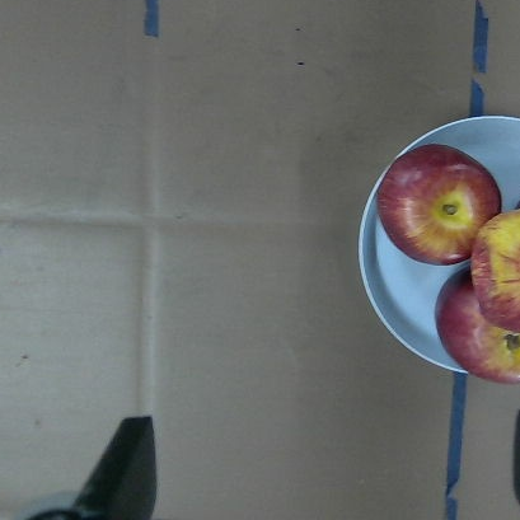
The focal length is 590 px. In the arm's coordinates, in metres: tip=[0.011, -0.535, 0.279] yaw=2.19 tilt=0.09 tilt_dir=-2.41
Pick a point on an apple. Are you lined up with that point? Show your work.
Apple: pixel (439, 195)
Going straight down, the gripper lands at: (311, 286)
Offset right in the image ~ 0.079 m
Offset up in the image ~ 0.066 m
Image right, in the arm's axes = (cos(yaw), sin(yaw)) = (cos(2.19), sin(2.19)) = (-0.580, 0.814)
Image up, in the arm's axes = (-sin(yaw), cos(yaw)) = (-0.814, -0.580)
Move = offset right * image right + offset up * image up = 0.079 * (-0.580, 0.814) + 0.066 * (-0.814, -0.580) = (-0.100, 0.026) m
New position = tip + move = (0.011, -0.535) + (-0.100, 0.026) = (-0.089, -0.509) m
Distance to move = sqrt((-0.100)**2 + 0.026**2) = 0.103 m
Lined up (within 0.02 m)? 0.103 >= 0.02, so no
